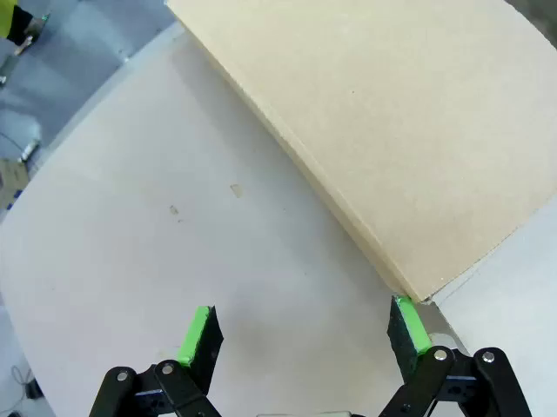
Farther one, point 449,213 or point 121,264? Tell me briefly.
Of point 449,213 and point 121,264, the more remote from the camera is point 121,264.
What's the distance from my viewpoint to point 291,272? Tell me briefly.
Point 291,272 lies at roughly 0.242 metres from the camera.
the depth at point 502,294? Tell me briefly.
Point 502,294 sits 0.123 metres from the camera.
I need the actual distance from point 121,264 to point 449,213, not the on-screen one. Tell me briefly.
Point 121,264 and point 449,213 are 0.274 metres apart.
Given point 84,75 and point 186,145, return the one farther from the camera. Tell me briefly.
Between point 186,145 and point 84,75, the one that lies farther from the camera is point 84,75.
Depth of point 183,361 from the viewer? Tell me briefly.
The z-distance from the camera to point 183,361 is 0.097 metres.
